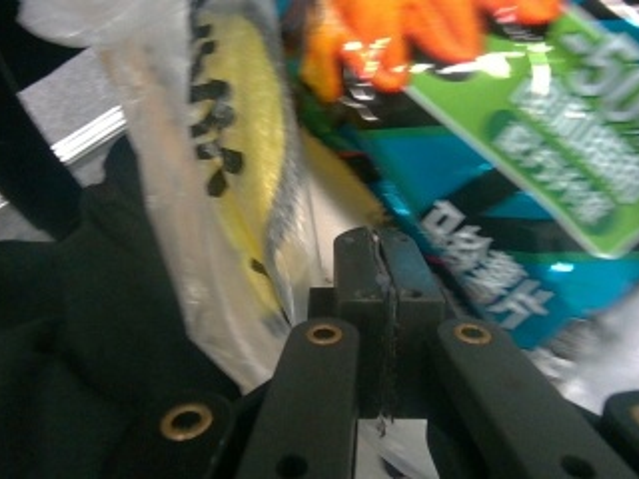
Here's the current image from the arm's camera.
Determine whether pixel (86, 454) is positioned farther from the camera than pixel (6, 138).
=> nope
What depth does the camera see pixel (106, 122) at in centimetres? Leave out the unit.
=> 122.6
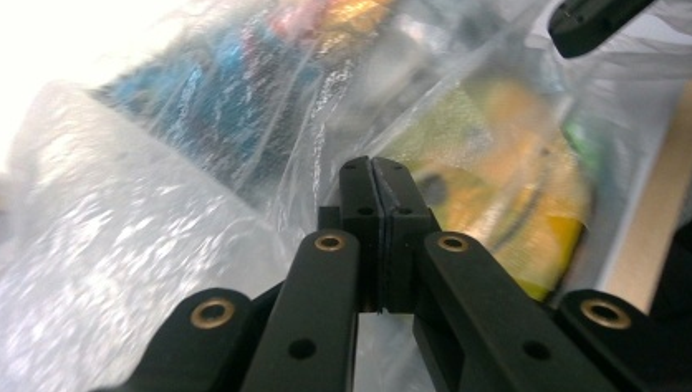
Determine whether pixel (674, 253) is positioned farther from the camera than pixel (123, 14).
=> yep
What depth does the camera see pixel (454, 47) at in centimetres? Leave out the unit.
=> 27.6
